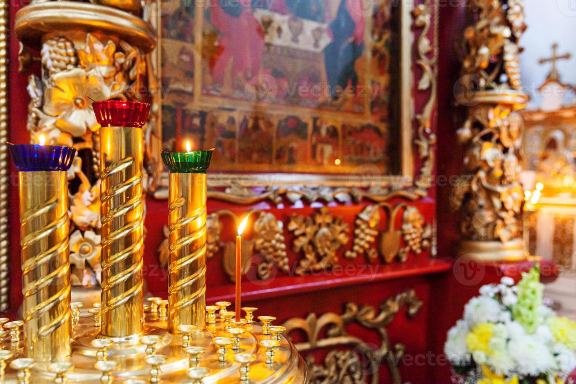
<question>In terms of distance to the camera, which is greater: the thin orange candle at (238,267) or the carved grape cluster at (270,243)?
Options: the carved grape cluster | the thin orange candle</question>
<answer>the carved grape cluster</answer>
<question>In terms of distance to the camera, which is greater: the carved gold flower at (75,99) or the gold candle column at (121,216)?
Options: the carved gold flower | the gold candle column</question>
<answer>the carved gold flower</answer>
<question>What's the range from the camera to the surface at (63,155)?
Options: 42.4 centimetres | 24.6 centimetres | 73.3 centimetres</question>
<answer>73.3 centimetres</answer>
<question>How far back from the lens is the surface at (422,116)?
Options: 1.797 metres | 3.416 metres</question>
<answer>1.797 metres</answer>
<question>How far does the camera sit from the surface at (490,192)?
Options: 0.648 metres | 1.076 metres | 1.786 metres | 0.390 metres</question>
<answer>1.786 metres</answer>
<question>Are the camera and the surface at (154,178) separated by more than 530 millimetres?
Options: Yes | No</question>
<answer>Yes</answer>
